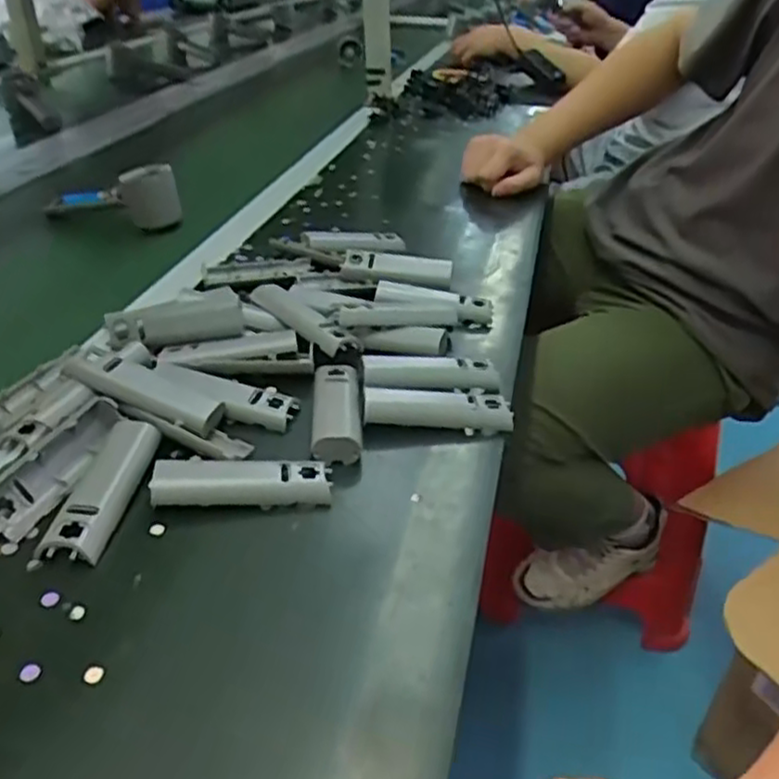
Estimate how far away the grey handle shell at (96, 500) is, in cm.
43.3
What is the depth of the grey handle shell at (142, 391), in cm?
49.0
